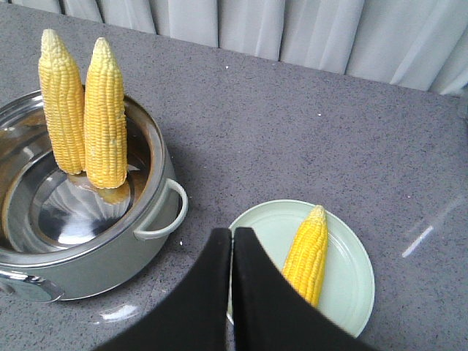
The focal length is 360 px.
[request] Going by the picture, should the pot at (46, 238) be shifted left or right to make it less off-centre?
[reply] right
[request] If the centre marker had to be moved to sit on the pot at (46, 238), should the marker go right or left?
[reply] left
